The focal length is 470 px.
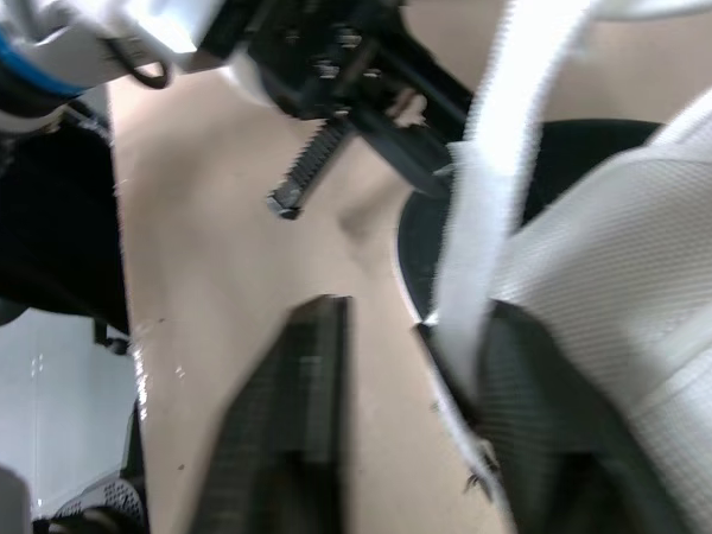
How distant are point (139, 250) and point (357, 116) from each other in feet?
0.56

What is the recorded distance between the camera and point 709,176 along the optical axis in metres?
0.10

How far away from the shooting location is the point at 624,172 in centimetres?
10.5

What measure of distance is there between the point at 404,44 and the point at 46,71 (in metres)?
0.16

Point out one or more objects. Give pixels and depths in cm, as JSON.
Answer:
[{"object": "loose white strap", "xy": [475, 214], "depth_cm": 8.4}]

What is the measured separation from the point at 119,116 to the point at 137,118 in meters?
0.02

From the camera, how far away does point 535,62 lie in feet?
0.24

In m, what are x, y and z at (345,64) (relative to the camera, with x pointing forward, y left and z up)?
(0.124, 0.003, 0.055)

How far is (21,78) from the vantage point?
7.76 inches

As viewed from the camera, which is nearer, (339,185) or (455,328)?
(455,328)

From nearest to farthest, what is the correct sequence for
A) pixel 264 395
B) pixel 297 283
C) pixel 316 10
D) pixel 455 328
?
pixel 264 395 → pixel 455 328 → pixel 316 10 → pixel 297 283

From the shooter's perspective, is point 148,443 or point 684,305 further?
point 148,443

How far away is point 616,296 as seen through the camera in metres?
0.09

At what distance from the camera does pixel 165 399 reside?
8.41 inches

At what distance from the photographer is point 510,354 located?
7.3 cm

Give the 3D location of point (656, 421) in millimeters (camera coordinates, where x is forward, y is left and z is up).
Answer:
(76, -50, -26)

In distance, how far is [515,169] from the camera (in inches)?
3.11

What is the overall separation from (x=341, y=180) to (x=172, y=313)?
106mm
